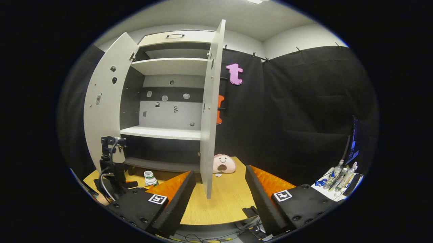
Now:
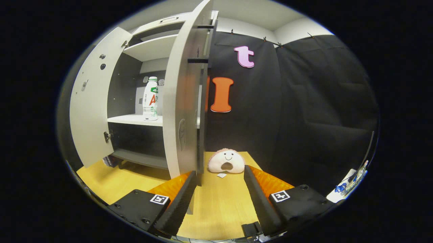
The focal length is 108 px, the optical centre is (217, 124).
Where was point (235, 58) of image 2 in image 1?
[227, 75]
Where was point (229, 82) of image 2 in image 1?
[221, 98]
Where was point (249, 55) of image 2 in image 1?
[239, 72]
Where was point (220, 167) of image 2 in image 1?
[216, 168]
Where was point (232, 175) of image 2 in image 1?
[226, 175]
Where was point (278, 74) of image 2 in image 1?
[262, 89]
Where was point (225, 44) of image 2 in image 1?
hidden
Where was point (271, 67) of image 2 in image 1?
[256, 83]
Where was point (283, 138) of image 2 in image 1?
[266, 144]
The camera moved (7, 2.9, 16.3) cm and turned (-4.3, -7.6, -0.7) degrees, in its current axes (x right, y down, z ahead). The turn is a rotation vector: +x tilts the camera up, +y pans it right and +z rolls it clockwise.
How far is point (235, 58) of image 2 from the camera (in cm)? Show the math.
Match in image 1: (227, 75)
Lens distortion: too large to triangulate
Estimated depth ≈ 78.6 cm
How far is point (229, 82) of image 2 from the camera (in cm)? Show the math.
Match in image 1: (221, 98)
Lens distortion: too large to triangulate
Estimated depth ≈ 79.2 cm
